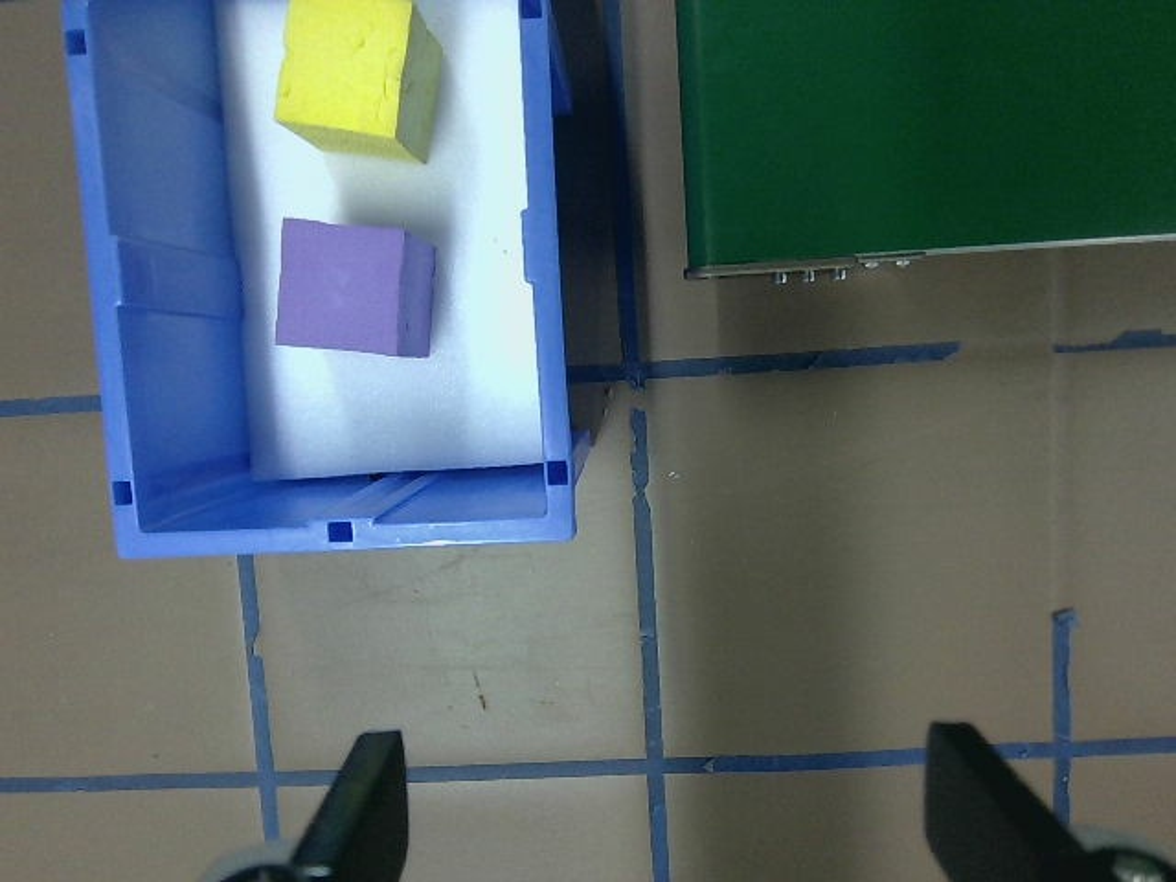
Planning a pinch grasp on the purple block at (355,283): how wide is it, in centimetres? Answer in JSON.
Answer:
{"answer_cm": 8}
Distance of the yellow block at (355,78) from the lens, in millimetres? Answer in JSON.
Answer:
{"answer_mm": 393}
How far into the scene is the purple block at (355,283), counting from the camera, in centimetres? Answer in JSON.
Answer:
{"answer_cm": 41}
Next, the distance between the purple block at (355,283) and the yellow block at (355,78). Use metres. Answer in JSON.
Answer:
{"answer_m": 0.09}
